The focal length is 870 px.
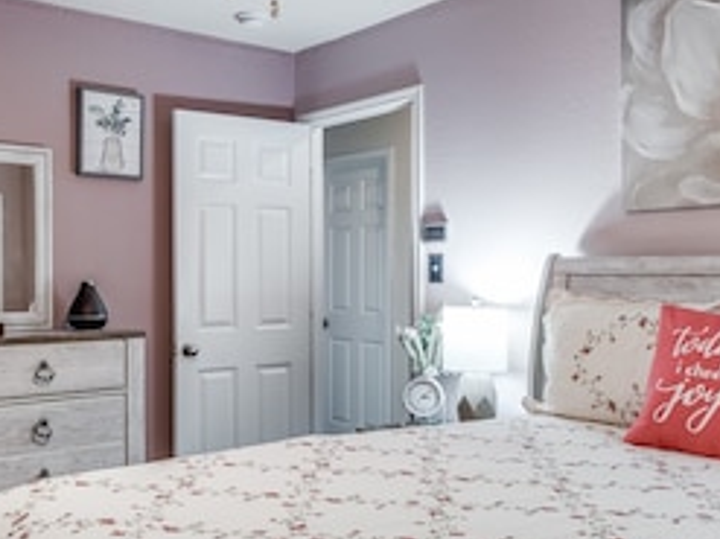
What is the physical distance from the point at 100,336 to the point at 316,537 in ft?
6.99

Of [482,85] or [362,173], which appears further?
[362,173]

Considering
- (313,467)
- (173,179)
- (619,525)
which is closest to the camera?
(619,525)

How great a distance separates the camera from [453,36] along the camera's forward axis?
389cm

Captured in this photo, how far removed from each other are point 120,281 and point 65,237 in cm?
34

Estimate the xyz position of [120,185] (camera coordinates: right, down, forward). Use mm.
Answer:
(-1137, -399, 3978)

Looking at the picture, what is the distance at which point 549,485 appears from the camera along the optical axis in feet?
6.30

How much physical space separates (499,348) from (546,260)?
38cm

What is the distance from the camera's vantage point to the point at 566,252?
11.2 ft

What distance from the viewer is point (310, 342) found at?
4.58 metres

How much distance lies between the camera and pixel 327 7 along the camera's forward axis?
394cm

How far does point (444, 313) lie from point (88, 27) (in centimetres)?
207

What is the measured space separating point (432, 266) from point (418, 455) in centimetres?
185

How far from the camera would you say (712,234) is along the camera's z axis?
9.93ft

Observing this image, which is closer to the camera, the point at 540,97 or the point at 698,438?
the point at 698,438

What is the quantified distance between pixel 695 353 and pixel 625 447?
31 centimetres

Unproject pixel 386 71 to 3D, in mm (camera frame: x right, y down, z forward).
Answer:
(108, -951, 4196)

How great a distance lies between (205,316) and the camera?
4.18 meters

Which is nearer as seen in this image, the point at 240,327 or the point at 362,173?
the point at 240,327

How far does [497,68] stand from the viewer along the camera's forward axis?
370 cm

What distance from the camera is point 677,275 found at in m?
2.98

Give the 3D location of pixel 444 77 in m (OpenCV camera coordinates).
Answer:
(0.36, -0.86, 3.92)

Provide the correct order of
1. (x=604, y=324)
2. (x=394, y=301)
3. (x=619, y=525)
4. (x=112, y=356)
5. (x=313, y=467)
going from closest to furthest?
(x=619, y=525)
(x=313, y=467)
(x=604, y=324)
(x=112, y=356)
(x=394, y=301)
